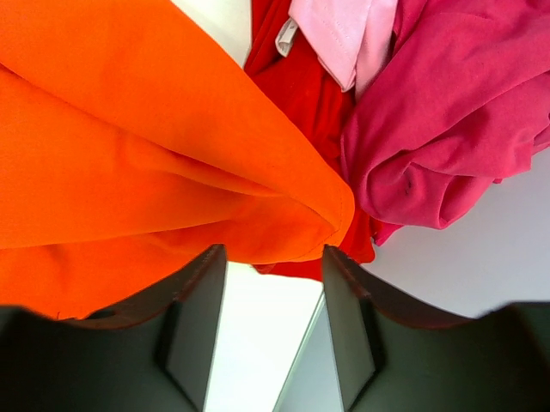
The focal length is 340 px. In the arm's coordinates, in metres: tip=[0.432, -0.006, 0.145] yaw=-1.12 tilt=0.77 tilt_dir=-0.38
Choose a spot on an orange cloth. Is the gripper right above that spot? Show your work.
Orange cloth: at (146, 154)
Where the gripper would land: (183, 190)
Offset right in the picture ≈ -0.020 m
Offset up in the picture ≈ 0.028 m
Picture right, in the arm's axes = (cos(yaw), sin(yaw)) = (cos(-1.12), sin(-1.12)) = (0.436, -0.900)
Picture up, in the arm's axes = (-sin(yaw), cos(yaw)) = (0.900, 0.436)
Move = offset right × picture right + offset up × picture up = -0.020 × (0.436, -0.900) + 0.028 × (0.900, 0.436) = (0.016, 0.030) m
Target = tip + move = (0.432, -0.006) + (0.016, 0.030) = (0.448, 0.024) m
Length of the move = √(0.016² + 0.030²) = 0.034 m
Lined up (within 0.02 m)? 0.034 ≥ 0.02, so no
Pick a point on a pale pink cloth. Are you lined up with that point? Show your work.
Pale pink cloth: at (348, 32)
Where the gripper would land: (183, 190)
Offset right in the picture ≈ 0.100 m
Offset up in the picture ≈ 0.098 m
Picture right, in the arm's axes = (cos(yaw), sin(yaw)) = (cos(-1.12), sin(-1.12)) = (0.436, -0.900)
Picture up, in the arm's axes = (-sin(yaw), cos(yaw)) = (0.900, 0.436)
Move = offset right × picture right + offset up × picture up = 0.100 × (0.436, -0.900) + 0.098 × (0.900, 0.436) = (0.132, -0.047) m
Target = tip + move = (0.432, -0.006) + (0.132, -0.047) = (0.564, -0.053) m
Length of the move = √(0.132² + (-0.047)²) = 0.140 m
Lined up (within 0.02 m)? 0.140 ≥ 0.02, so no
